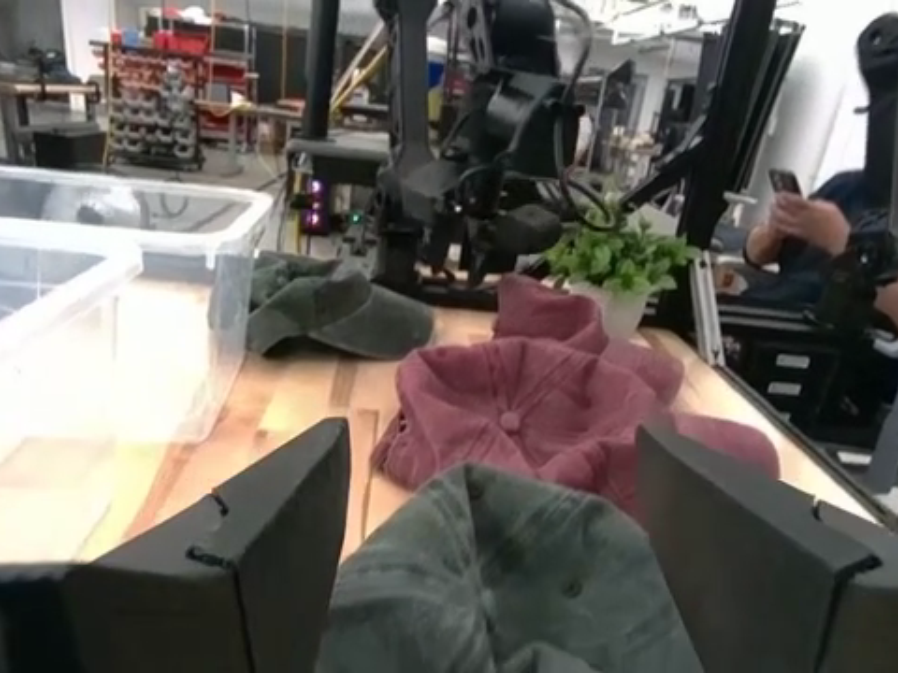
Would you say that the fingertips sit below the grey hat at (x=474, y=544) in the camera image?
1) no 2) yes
1)
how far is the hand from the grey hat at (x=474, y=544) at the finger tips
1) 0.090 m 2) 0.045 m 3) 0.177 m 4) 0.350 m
3)
